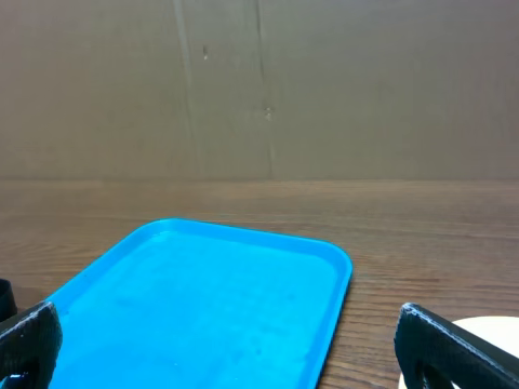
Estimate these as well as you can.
(1) Give the lateral move that would center the gripper on the plate at (517, 331).
A. right by 0.22 meters
B. left by 0.22 meters
Solution: A
(2) For pointing straight at the plate at (517, 331), is the needed shift up or down in the camera frame?
A. down
B. up
Solution: A
